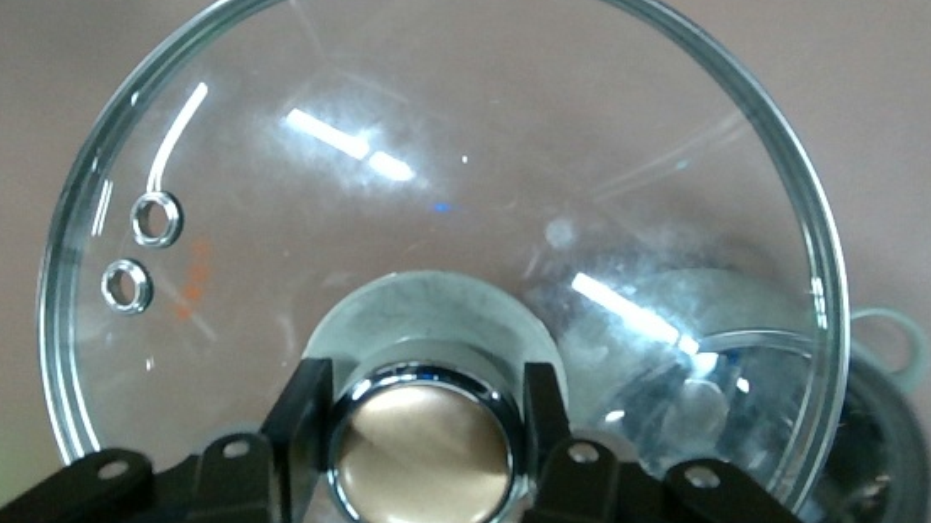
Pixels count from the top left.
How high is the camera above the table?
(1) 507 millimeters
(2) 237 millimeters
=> (1) 507 millimeters
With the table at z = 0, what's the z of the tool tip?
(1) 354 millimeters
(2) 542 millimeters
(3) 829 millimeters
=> (1) 354 millimeters
